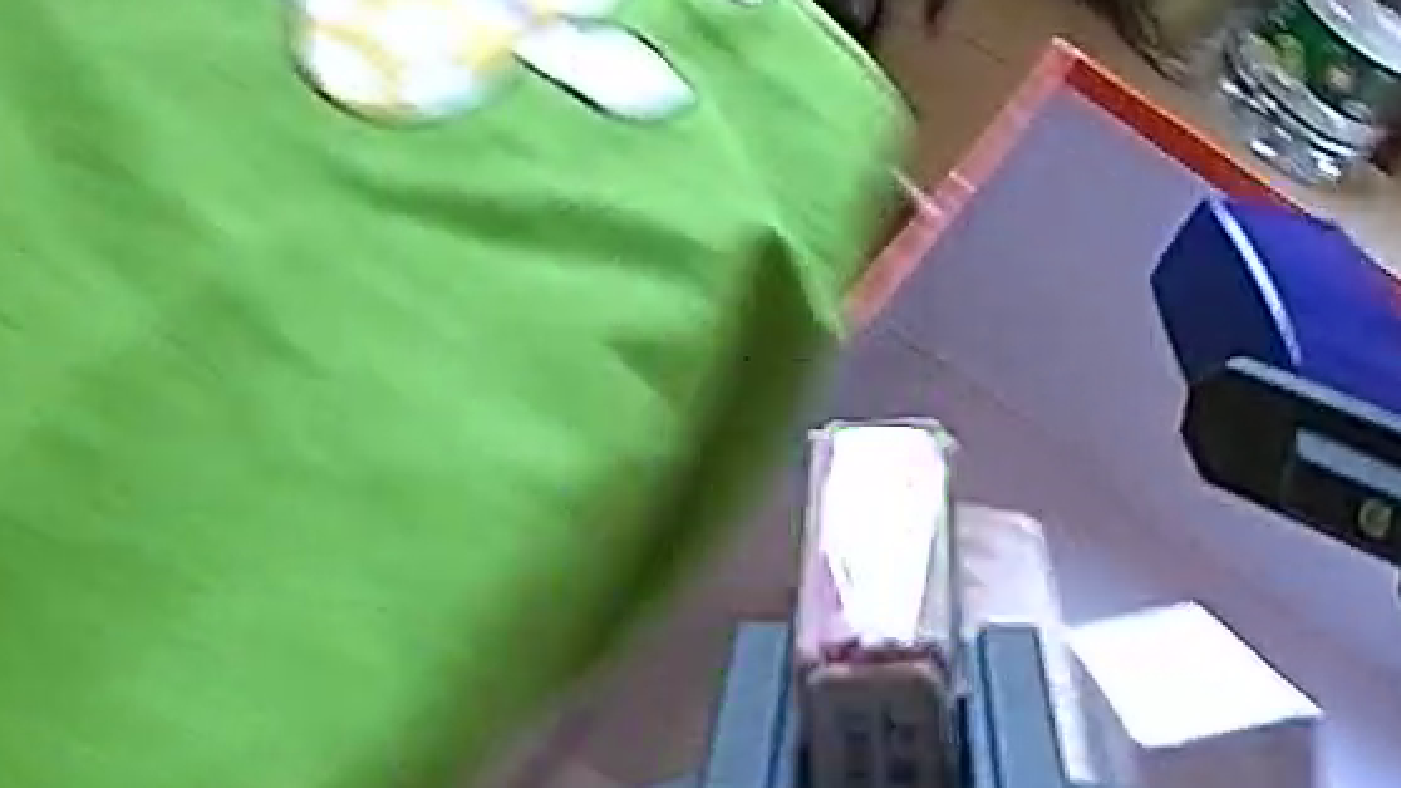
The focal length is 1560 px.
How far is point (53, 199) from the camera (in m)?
0.17
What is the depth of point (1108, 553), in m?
0.42
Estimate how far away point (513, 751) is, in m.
0.16
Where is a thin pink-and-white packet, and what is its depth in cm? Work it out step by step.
Pixel: (877, 560)
Edges: (799, 716), (952, 716)
Size in pixels = 952 - 799 = 153 px
True size: about 1.0 cm
Depth = focal length * true size / size in pixels = 1560 * 1.0 / 153 = 10.2 cm
